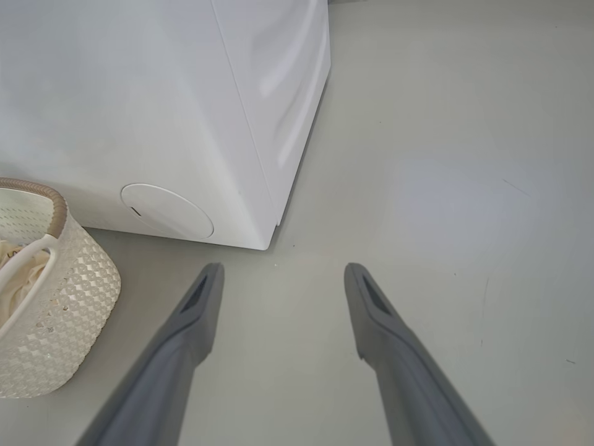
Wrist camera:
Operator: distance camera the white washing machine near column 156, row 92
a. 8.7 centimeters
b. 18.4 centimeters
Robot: b. 18.4 centimeters
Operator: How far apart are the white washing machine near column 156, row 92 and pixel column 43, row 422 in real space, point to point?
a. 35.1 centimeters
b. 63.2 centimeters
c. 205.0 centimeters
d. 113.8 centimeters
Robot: a. 35.1 centimeters
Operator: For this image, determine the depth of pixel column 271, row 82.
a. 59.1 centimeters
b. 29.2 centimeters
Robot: b. 29.2 centimeters
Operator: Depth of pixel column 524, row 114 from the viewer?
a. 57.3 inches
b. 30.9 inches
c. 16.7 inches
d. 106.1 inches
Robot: c. 16.7 inches
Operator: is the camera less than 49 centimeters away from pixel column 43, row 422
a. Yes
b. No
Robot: a. Yes
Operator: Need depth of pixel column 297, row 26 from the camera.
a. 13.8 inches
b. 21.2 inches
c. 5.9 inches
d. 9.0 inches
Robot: a. 13.8 inches
